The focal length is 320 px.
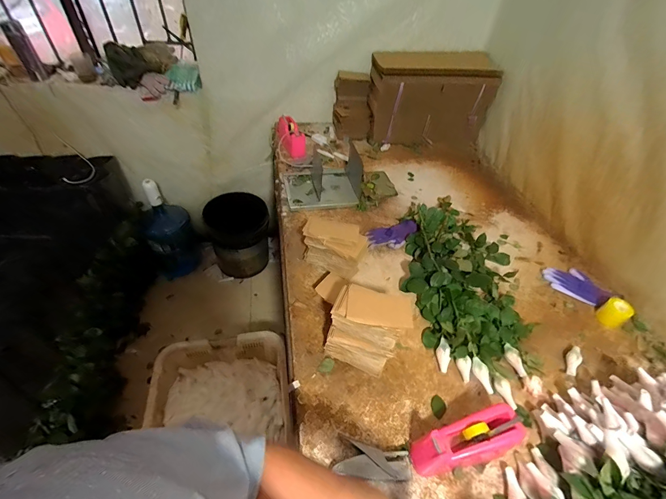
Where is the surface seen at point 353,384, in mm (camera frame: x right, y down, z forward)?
(48, 313, 726)

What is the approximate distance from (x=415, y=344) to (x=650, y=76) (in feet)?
3.23

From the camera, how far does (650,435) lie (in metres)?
0.57

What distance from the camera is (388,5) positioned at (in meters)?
1.32

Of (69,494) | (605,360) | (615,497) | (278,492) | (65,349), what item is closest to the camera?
(69,494)

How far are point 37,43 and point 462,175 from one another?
199.6cm

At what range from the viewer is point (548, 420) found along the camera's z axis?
657mm

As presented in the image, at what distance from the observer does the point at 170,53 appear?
4.459 ft

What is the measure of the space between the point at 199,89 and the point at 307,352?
4.220 ft

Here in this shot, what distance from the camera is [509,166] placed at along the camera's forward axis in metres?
1.39

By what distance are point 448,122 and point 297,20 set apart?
0.81m

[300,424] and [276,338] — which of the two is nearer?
[300,424]

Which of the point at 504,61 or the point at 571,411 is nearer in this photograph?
the point at 571,411

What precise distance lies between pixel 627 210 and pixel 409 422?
898 mm

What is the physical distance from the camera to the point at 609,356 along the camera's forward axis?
83.9 centimetres

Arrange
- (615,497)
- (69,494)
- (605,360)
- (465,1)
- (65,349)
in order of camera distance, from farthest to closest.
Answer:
(465,1) > (65,349) > (605,360) > (615,497) > (69,494)

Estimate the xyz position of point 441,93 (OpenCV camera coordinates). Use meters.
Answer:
(0.484, -0.699, 1.406)

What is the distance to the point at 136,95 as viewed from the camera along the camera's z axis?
132.8 centimetres

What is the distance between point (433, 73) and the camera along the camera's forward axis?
1.37 meters

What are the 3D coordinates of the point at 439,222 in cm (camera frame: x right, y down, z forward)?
(35.9, -9.3, 106.5)

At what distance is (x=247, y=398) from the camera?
1.26m

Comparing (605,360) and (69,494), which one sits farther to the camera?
(605,360)

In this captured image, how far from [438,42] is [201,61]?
106.3 cm
